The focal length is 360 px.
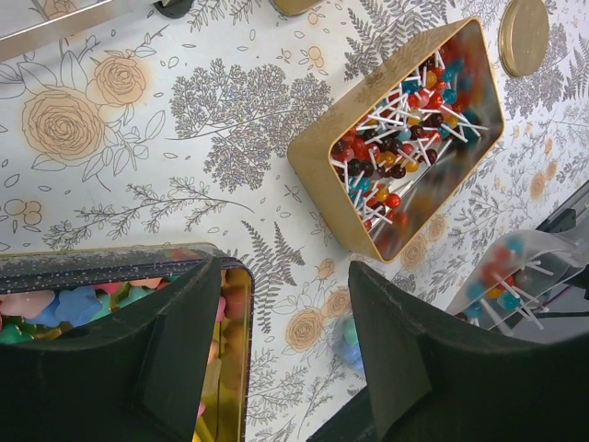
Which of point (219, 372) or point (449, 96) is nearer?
point (219, 372)

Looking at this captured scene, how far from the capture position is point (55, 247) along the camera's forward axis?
207mm

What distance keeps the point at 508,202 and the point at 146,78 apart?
0.453 meters

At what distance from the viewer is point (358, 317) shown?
0.429 ft

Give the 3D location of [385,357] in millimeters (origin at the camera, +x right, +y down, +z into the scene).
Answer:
(26, 36, 97)

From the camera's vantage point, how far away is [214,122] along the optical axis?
0.243 metres

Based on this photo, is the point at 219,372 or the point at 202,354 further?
the point at 219,372

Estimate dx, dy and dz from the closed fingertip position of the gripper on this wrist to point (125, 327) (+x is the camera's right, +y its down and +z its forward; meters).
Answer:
(-0.034, 0.005, -0.071)

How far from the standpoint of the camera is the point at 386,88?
258 mm

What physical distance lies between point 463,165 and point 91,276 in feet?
1.054

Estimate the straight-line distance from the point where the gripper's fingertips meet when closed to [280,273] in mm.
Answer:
147

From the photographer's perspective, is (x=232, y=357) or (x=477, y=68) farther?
(x=477, y=68)

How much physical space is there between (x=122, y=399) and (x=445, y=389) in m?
0.057

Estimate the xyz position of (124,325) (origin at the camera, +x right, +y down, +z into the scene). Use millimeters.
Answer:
(-36, 23, 80)

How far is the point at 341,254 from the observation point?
0.327 metres

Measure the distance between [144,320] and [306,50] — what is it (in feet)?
0.803

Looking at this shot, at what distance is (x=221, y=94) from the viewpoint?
24.1 centimetres

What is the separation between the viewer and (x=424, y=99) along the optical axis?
32.4 centimetres

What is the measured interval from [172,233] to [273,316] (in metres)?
0.112

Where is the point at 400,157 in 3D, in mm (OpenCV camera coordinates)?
(104, -60, 329)

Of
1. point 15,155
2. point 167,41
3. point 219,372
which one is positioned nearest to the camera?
point 15,155

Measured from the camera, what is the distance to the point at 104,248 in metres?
0.221

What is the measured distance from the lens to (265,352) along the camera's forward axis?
0.303 m

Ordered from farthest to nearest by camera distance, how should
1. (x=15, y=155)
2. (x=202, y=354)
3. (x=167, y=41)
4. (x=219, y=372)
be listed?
(x=219, y=372), (x=167, y=41), (x=15, y=155), (x=202, y=354)

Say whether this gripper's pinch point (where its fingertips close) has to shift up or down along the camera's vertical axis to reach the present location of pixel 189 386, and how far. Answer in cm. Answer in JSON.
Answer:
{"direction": "down", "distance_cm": 3.0}

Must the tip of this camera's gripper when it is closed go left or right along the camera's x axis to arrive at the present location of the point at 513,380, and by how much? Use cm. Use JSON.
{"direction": "right", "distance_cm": 3.1}

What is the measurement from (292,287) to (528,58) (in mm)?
378
